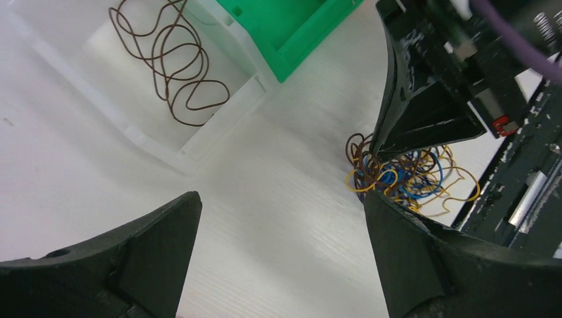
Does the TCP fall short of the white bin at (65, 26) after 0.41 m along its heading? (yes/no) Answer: No
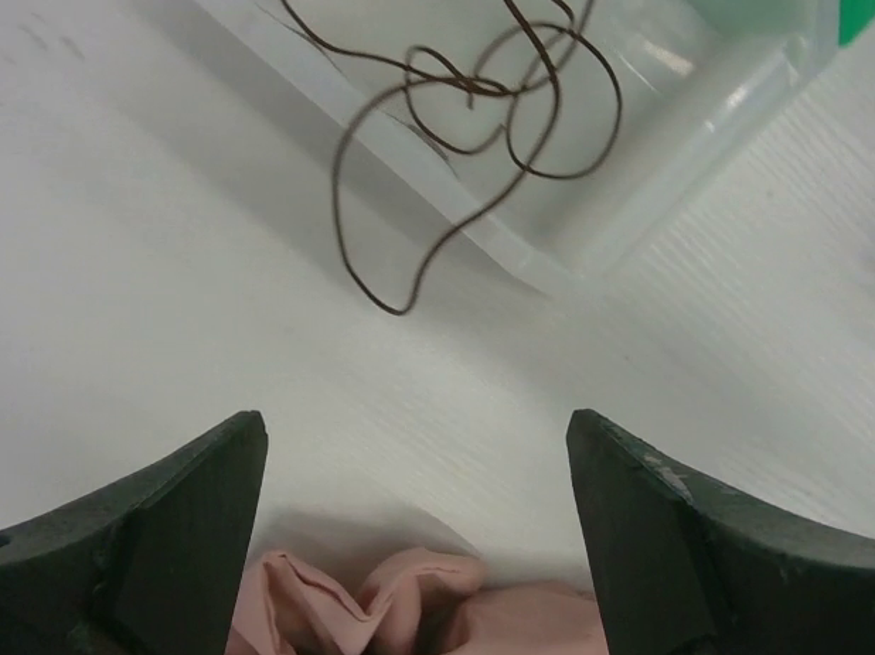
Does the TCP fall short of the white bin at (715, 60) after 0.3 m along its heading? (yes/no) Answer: No
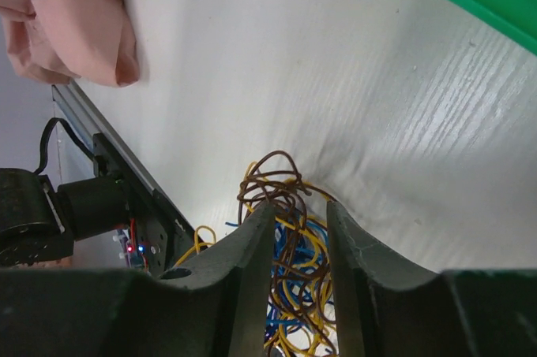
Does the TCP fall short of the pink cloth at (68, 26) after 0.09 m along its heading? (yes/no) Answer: Yes
